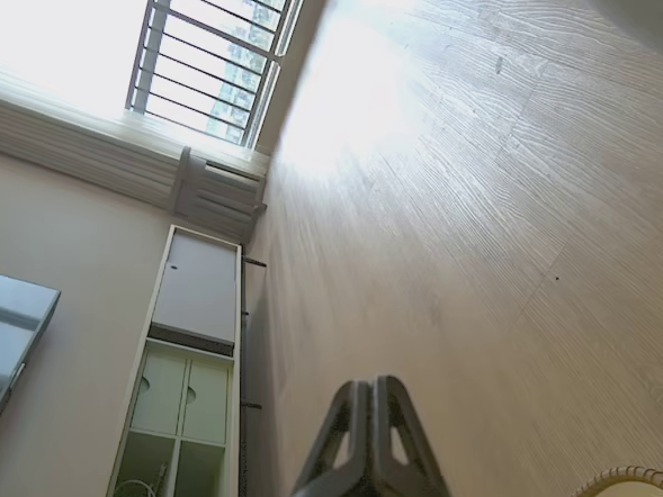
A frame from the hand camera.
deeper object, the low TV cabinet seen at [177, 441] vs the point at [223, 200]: the point at [223, 200]
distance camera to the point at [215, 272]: 255 cm
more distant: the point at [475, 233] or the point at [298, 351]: the point at [298, 351]
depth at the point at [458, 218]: 108 cm
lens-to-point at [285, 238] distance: 266 cm
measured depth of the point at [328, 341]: 164 cm
